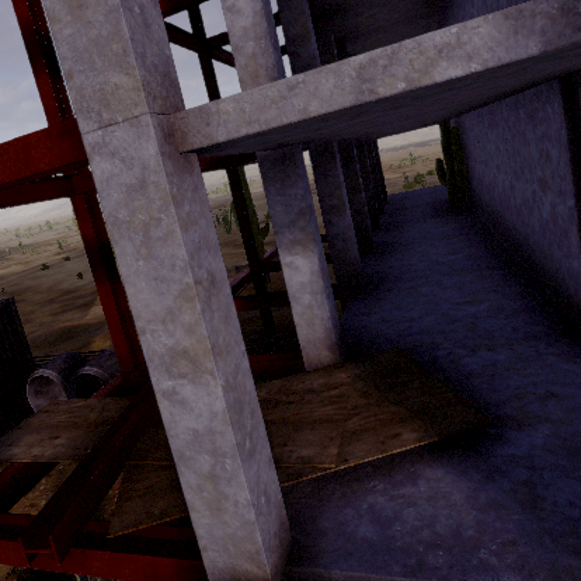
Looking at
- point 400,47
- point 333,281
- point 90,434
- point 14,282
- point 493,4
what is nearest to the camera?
point 400,47

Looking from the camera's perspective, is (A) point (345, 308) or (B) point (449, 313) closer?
(B) point (449, 313)

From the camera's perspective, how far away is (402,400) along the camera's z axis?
6.10m

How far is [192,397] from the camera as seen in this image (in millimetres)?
3597

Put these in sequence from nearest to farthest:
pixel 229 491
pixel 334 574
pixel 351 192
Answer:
pixel 229 491, pixel 334 574, pixel 351 192

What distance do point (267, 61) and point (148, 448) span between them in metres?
5.75

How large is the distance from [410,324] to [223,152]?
5697mm

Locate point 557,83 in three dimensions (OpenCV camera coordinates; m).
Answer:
(3.48, -2.75, 6.02)

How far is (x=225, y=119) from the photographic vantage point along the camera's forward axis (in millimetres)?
3128

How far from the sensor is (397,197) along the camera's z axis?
27.8 metres

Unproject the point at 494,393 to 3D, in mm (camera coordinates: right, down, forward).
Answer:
(2572, 1275, 6219)

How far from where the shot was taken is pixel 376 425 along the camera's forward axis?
5.69 meters

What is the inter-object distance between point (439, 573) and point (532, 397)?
2.82 meters

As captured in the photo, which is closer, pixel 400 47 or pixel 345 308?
pixel 400 47

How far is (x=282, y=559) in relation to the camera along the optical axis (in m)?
4.26

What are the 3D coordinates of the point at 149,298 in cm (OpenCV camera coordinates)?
(-110, 5, 341)

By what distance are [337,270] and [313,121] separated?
809cm

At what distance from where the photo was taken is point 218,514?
390 cm

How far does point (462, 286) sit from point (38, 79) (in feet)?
31.2

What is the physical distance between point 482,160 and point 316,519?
12.2m

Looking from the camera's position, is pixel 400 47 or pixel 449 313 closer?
pixel 400 47

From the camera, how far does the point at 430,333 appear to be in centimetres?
832

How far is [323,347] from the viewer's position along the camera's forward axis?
7.65m
